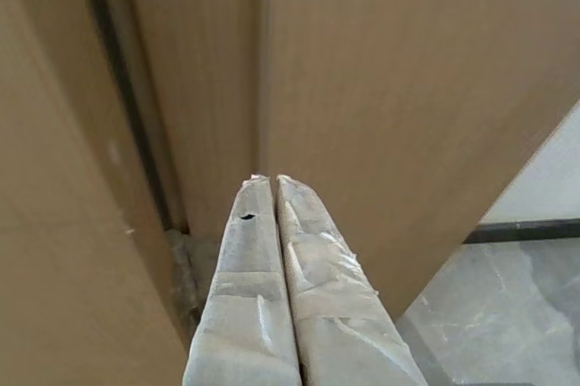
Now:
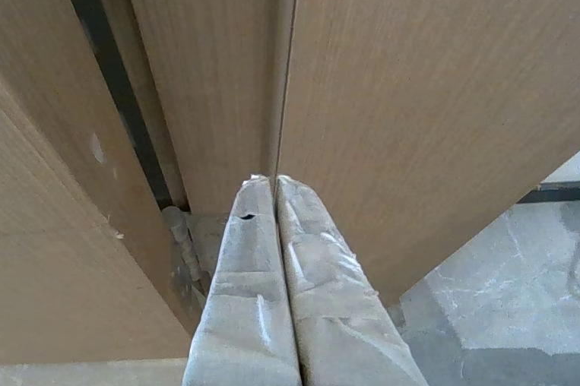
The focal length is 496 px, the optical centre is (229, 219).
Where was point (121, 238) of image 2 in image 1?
[131, 233]
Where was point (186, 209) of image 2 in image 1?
[186, 231]
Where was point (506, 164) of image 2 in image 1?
[463, 180]
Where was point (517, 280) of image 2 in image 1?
[504, 314]
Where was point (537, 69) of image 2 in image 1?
[469, 90]
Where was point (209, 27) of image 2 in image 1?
[205, 59]
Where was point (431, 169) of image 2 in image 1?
[398, 185]
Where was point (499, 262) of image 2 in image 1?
[485, 297]
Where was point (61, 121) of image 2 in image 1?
[90, 121]
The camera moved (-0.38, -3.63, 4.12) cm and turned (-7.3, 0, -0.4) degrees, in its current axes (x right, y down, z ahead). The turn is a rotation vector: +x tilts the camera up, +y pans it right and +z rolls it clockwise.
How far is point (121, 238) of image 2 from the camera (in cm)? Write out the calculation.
Match in image 1: (131, 233)
Lens distortion: small
With the camera's turn undone = (131, 233) rotated by (7.3, 0, 0.4) degrees = (131, 169)
Disparity in y = 169 − 238 = -69 px
Pixels from centre = 169 − 219 = -50 px
Depth = (focal length × move down − pixels from centre × move ahead) ÷ disparity = (496 × (-3.63) − (-50) × 4.12) ÷ (-69) = (-1800.48 − (-206)) ÷ (-69) = -1594.48 ÷ (-69) = 23.1 cm
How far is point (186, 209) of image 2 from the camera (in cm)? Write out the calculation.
Match in image 1: (186, 231)
Lens distortion: small
With the camera's turn undone = (186, 231) rotated by (7.3, 0, 0.4) degrees = (186, 167)
Disparity in y = 167 − 209 = -42 px
Pixels from centre = 167 − 219 = -52 px
Depth = (focal length × move down − pixels from centre × move ahead) ÷ disparity = (496 × (-3.63) − (-52) × 4.12) ÷ (-42) = (-1800.48 − (-214.24)) ÷ (-42) = -1586.24 ÷ (-42) = 37.8 cm
